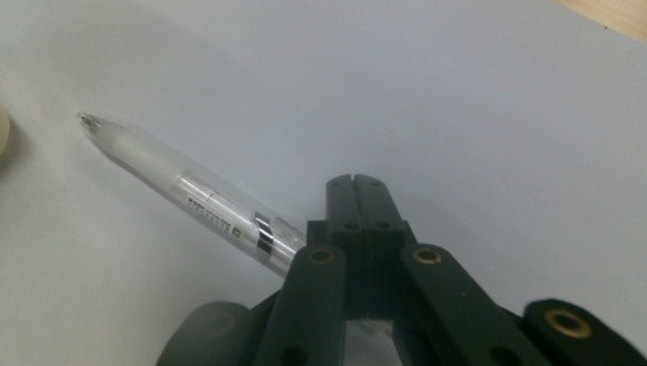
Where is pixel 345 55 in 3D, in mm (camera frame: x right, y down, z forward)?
(11, -62, 161)

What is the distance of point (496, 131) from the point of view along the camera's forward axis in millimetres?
146

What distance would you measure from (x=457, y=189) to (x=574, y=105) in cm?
8.1

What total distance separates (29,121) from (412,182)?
0.16 metres

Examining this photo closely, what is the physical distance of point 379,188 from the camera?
0.310 ft

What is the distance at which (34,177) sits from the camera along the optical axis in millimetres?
123

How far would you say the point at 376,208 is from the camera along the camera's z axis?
0.09 metres

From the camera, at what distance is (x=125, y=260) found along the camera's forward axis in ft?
0.36

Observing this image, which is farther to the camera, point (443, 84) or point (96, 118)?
point (443, 84)

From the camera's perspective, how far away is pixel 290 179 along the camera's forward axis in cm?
12.9

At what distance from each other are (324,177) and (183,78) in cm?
7.9

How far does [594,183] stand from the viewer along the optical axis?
0.450ft

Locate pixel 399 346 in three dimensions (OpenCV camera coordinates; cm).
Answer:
(1.7, 3.7, 7.5)

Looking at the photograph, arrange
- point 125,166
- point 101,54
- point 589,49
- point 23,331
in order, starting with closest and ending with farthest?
point 23,331 → point 125,166 → point 101,54 → point 589,49

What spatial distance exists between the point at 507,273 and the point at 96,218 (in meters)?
0.15

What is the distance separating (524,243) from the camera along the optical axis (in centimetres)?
12.3
